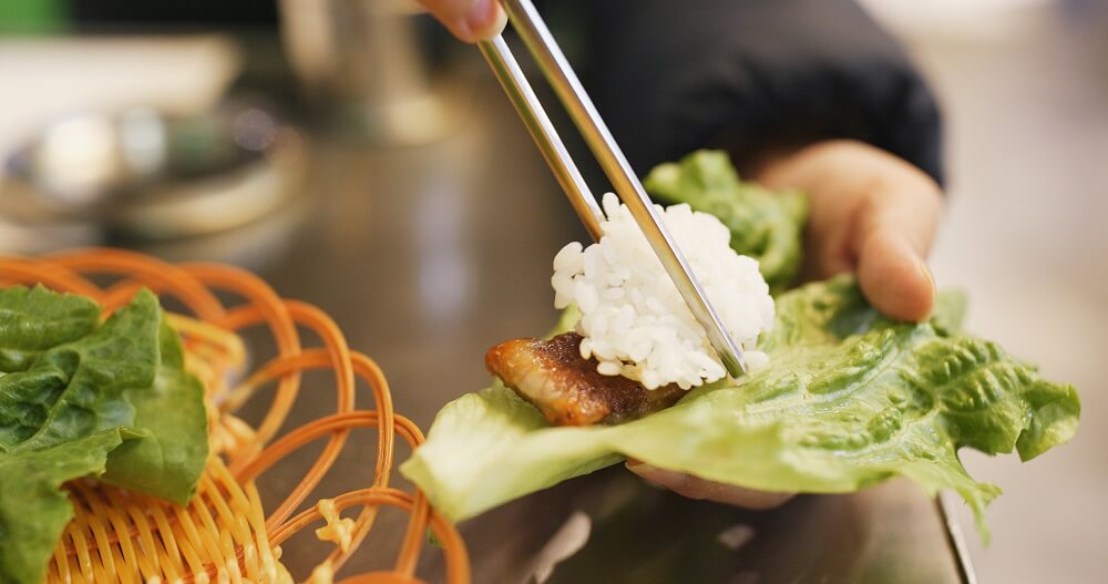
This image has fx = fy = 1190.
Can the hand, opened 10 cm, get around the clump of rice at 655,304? Yes.
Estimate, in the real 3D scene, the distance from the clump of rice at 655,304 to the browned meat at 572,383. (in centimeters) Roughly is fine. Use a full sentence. The segment joining the clump of rice at 655,304 and the browned meat at 572,383 has a length of 3 cm.
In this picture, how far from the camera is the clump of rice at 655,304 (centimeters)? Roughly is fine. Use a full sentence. The distance between the lens and the clump of rice at 655,304 is 30 cm.
